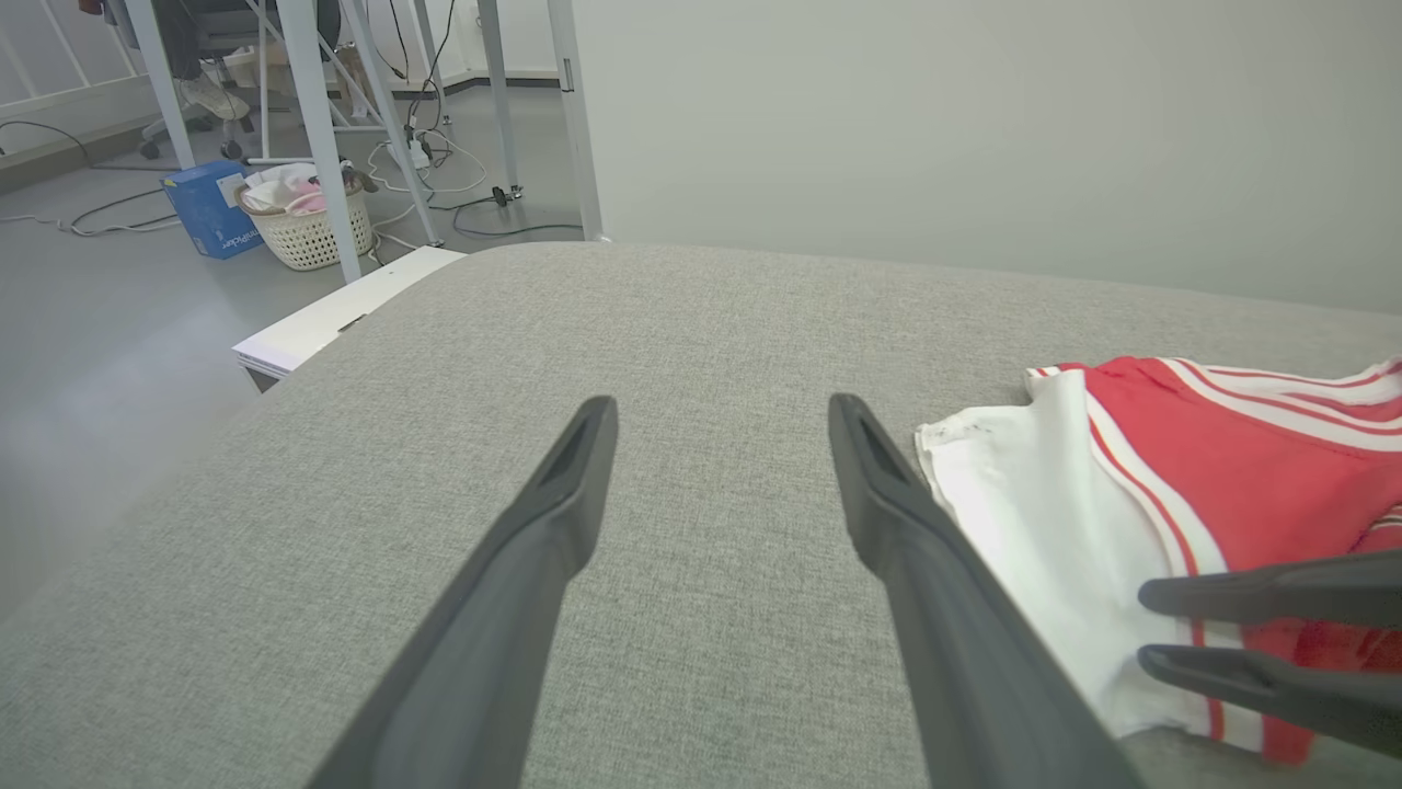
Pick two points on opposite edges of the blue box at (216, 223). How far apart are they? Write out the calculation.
Physical size: about 21.4 cm
Endpoints: (199, 165), (227, 258)
Apparent size = sqrt((227 - 199)^2 + (258 - 165)^2) = 97 px
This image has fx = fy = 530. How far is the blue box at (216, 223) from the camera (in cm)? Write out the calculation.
Distance from the camera = focal length * physical size / apparent size = 530 * 21.4 / 97 = 116.9 cm
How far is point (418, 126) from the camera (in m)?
2.15
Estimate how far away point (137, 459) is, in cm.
77.2
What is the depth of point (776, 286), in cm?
35.9
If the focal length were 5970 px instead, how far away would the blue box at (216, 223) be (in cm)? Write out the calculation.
Distance from the camera = focal length * physical size / apparent size = 5970 * 21.4 / 97 = 1317.1 cm
